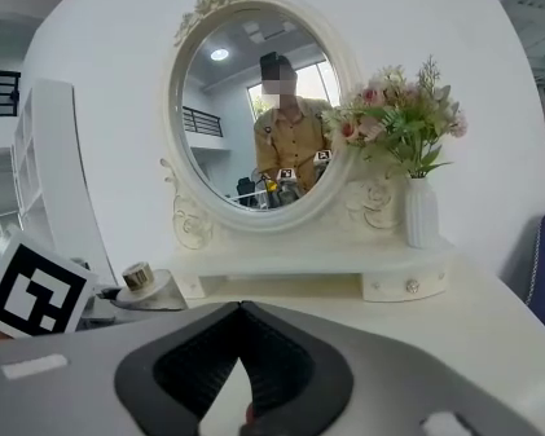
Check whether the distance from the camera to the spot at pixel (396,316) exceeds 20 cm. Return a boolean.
true
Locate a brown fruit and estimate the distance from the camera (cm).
There isn't a brown fruit in this view.
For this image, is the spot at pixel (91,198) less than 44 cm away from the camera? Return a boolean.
false
